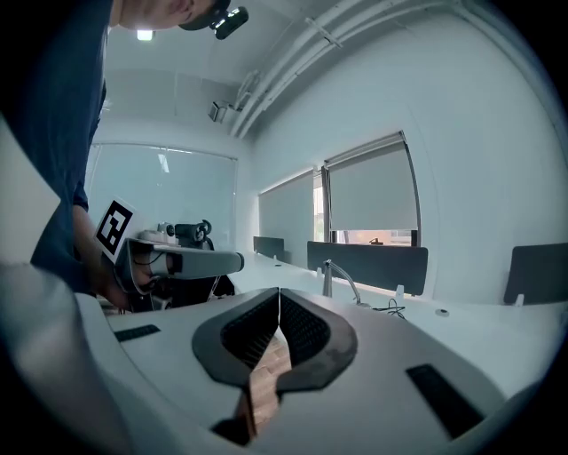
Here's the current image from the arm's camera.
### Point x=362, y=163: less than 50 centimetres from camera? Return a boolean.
false

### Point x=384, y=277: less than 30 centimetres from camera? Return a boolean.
false

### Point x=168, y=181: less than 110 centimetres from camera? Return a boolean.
false

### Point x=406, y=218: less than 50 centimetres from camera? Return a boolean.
false

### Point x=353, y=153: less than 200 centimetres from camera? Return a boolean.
true

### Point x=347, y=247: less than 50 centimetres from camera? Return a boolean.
false

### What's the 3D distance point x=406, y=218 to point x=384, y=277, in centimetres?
43.7 centimetres

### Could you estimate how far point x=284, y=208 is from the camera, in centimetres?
Close to 170.6 centimetres.

